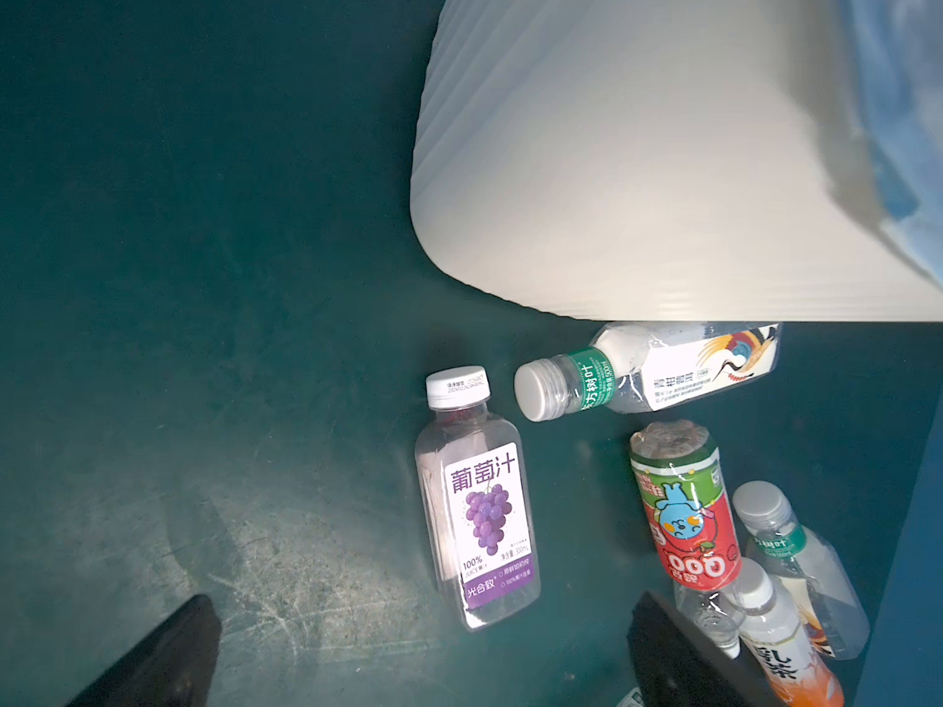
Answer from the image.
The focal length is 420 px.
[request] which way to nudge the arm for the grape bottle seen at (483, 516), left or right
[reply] right
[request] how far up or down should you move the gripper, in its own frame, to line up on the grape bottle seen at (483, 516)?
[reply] 4.6 inches down
